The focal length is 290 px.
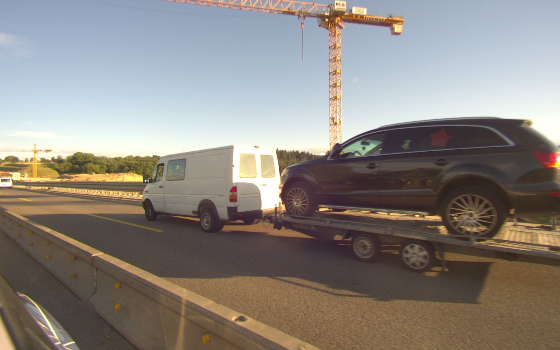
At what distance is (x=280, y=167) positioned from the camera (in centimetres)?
653

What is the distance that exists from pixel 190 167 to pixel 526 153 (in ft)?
24.2

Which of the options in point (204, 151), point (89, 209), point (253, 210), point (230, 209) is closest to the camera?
point (253, 210)

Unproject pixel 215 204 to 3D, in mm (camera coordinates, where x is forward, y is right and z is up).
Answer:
(7612, -1562, -788)

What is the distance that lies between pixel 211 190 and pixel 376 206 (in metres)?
4.42

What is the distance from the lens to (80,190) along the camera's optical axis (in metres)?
31.2

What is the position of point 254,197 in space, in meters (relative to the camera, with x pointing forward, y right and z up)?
(6.67, -0.49, -0.52)

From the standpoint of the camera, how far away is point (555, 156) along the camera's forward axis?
136 inches

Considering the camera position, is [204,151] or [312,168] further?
[204,151]

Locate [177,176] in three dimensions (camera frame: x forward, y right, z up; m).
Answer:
(8.92, -3.00, -0.07)

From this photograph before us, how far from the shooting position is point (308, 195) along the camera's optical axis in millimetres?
7375

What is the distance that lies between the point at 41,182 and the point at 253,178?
56.4m

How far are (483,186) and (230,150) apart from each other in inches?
208

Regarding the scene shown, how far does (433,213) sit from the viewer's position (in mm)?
4310

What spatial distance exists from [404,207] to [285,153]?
10.7 ft

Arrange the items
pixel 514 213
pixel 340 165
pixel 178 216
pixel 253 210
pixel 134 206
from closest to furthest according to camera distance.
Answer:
pixel 514 213 < pixel 340 165 < pixel 253 210 < pixel 178 216 < pixel 134 206

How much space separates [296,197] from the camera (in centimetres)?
697

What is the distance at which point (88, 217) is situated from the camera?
11.4 metres

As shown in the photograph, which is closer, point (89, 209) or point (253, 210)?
point (253, 210)

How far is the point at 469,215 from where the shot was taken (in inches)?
157

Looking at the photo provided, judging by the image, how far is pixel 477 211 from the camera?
3.89 metres

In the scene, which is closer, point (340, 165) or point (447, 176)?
point (447, 176)

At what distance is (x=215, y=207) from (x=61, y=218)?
7673 mm
